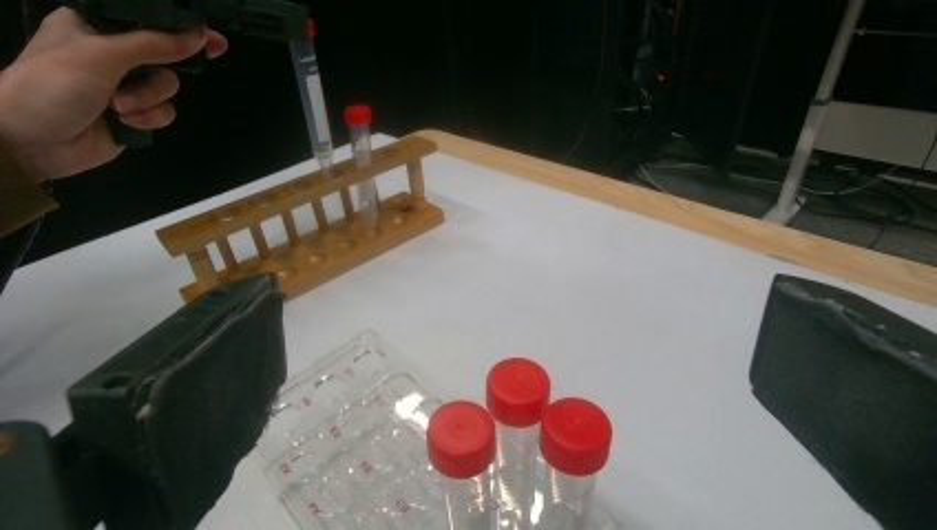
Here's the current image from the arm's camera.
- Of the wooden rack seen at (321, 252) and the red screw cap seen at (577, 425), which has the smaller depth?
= red screw cap
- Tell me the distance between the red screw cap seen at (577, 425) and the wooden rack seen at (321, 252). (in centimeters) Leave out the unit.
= 34.4
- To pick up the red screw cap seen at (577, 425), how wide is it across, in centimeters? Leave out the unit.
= 1.9
